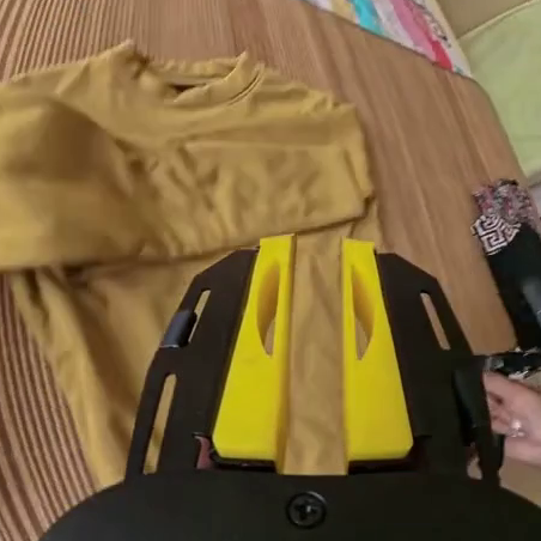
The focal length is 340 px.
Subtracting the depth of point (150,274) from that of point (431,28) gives 22 inches.
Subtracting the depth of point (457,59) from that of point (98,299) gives -25 inches.
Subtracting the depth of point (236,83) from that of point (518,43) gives 36 inches.
